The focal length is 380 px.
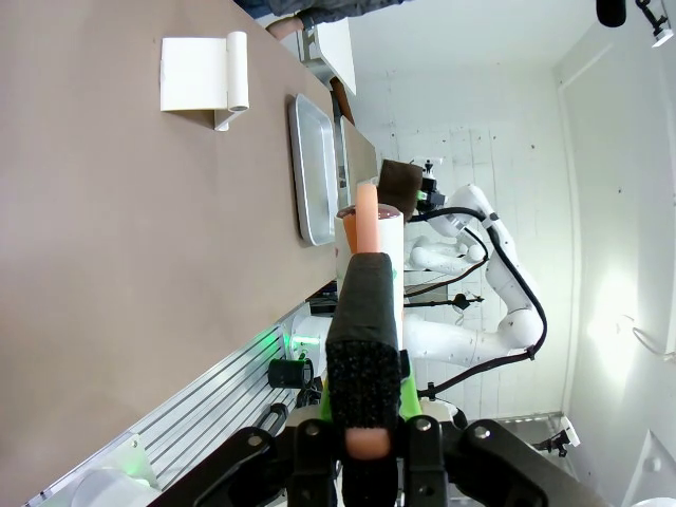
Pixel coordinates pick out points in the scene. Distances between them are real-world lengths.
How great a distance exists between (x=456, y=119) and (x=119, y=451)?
12.542 ft

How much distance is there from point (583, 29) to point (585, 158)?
118.6cm

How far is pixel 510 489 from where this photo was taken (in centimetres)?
7.8

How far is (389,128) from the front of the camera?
12.280ft

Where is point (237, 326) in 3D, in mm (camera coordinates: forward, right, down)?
(569, -155, 103)

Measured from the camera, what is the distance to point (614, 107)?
218.6 centimetres

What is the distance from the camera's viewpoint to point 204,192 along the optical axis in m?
0.50

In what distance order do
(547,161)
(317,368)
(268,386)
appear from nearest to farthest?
(268,386) < (317,368) < (547,161)

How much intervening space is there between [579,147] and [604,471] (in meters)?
2.98

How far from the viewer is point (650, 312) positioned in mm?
2001

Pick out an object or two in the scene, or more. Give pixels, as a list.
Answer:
- roller (370, 224)

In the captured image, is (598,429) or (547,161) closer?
(598,429)

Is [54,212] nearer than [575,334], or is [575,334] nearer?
[54,212]

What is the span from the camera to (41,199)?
0.25 metres

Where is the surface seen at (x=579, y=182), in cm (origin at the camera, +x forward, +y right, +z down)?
(312.3, 231.1, -73.9)

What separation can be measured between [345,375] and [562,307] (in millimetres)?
4197

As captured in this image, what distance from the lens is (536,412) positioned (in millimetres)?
3825

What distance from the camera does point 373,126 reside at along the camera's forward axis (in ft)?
12.39
